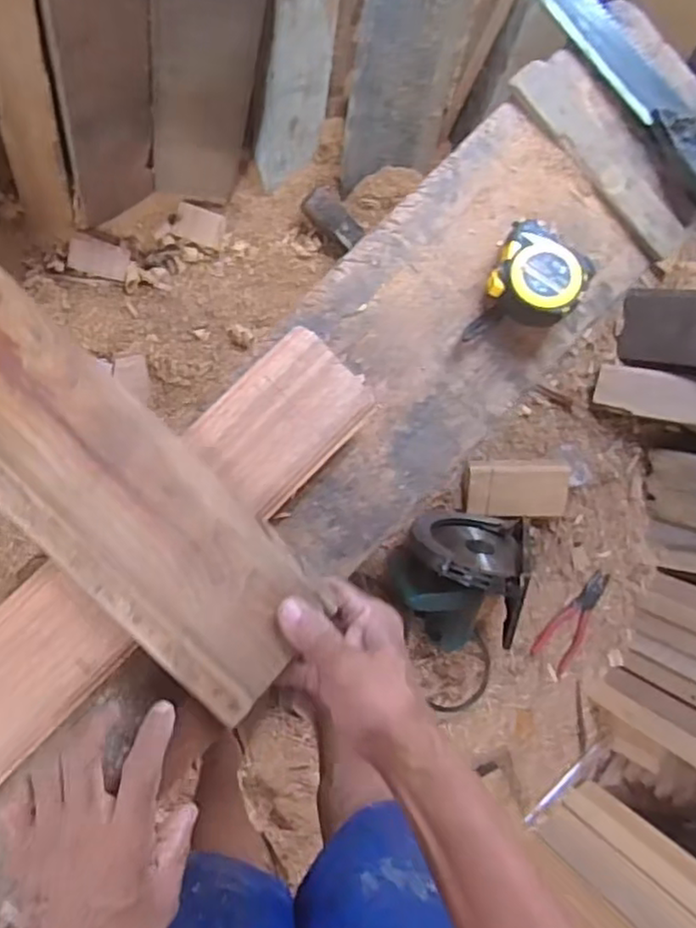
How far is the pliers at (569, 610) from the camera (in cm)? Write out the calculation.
Edges: (600, 571), (557, 679)
True span across the line of sight ~ 21.7 cm
Span in the image = sqrt((600 - 557)**2 + (679 - 571)**2) = 116 px
Focal length ~ 670 px
Distance from the camera = focal length * true span / span in the image = 670 * 21.7 / 116 = 125.3 cm
